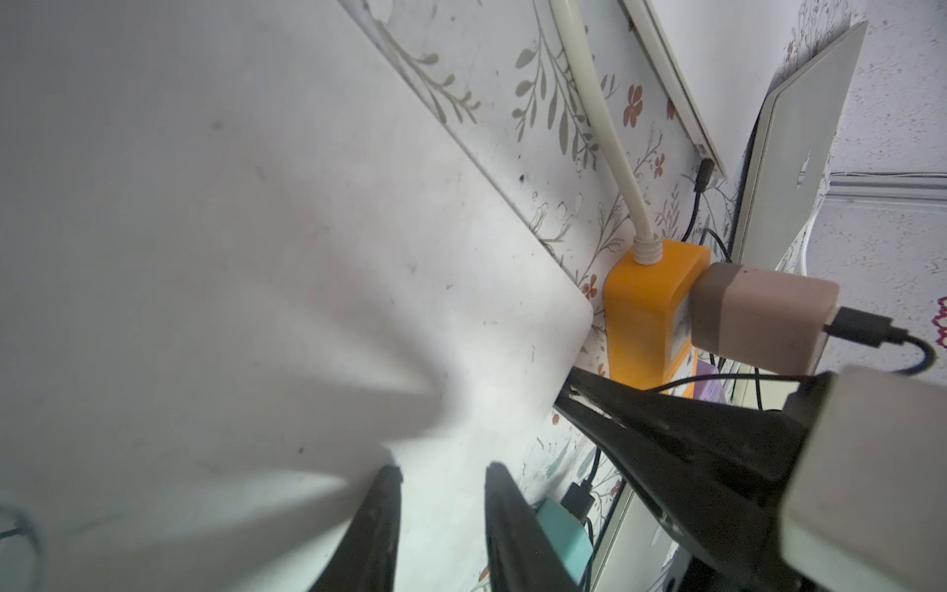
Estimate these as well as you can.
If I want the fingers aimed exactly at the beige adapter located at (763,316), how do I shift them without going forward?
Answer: right 13.6 centimeters; up 1.4 centimeters
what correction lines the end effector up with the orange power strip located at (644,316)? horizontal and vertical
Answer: right 9.2 centimeters; up 0.8 centimeters
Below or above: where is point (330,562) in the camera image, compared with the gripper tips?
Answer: below
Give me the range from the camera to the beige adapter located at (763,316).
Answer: 14.4 centimeters
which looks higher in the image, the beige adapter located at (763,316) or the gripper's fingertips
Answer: the beige adapter located at (763,316)
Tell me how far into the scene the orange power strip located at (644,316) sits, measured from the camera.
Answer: 15.8 centimeters
